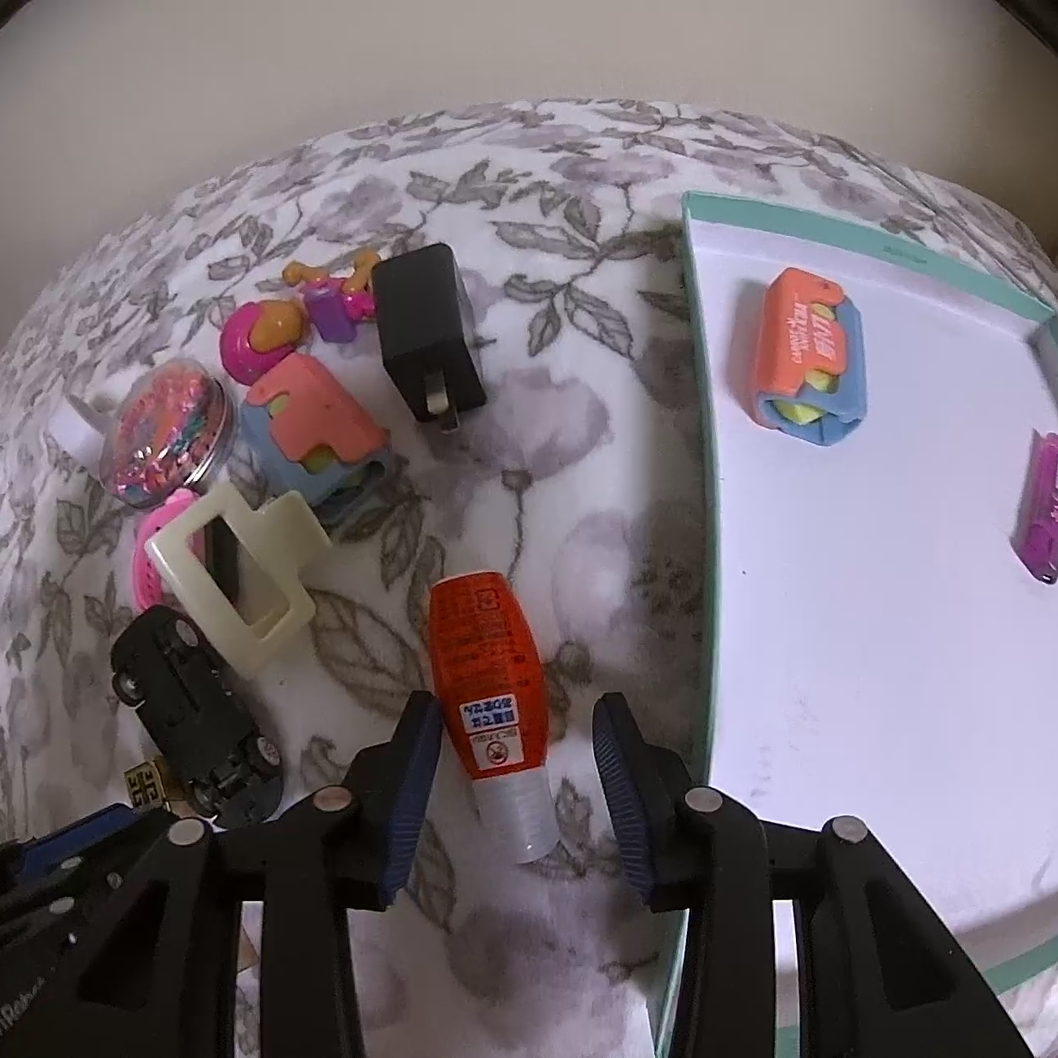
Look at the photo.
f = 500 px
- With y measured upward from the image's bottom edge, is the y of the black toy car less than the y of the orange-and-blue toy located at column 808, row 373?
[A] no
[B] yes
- B
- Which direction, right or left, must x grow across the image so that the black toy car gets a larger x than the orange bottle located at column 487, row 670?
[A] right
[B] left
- B
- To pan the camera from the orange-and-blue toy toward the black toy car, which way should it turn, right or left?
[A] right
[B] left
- B
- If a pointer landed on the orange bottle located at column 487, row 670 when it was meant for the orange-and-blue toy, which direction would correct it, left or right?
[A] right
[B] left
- A
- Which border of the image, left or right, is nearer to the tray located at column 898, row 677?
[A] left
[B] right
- B
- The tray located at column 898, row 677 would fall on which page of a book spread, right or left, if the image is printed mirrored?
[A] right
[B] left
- B
